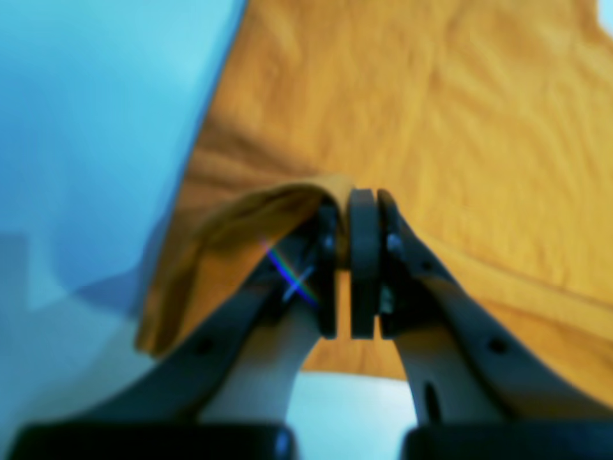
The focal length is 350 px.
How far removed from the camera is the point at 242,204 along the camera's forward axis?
15.2 cm

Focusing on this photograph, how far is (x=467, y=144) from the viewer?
190mm

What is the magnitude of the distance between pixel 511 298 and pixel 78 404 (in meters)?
0.229

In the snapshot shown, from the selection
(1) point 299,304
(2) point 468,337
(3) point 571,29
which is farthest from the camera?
(3) point 571,29

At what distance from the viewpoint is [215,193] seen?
0.155m

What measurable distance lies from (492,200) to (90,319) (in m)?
0.209

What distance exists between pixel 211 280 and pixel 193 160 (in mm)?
50

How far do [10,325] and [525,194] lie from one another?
25.9 centimetres

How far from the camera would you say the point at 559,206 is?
0.702 feet

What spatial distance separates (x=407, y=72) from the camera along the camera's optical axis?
17.6cm

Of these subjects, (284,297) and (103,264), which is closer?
(284,297)

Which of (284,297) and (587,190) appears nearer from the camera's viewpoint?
(284,297)

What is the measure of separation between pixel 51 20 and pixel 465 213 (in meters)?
0.203

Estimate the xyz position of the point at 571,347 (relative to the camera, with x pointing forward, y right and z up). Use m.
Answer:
(0.227, 0.192, -0.086)

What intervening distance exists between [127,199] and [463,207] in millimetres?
168

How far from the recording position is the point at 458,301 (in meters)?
0.070

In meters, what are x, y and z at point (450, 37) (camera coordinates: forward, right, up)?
(0.181, 0.079, 0.106)

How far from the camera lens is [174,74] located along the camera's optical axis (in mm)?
147

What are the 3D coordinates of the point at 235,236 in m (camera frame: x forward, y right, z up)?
(0.152, -0.029, -0.003)

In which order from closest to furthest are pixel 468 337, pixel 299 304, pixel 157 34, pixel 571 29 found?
pixel 468 337 < pixel 299 304 < pixel 157 34 < pixel 571 29

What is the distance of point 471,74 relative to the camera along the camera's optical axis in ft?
0.612

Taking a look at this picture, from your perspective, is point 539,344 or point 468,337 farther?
point 539,344

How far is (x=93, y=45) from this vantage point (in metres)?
0.139
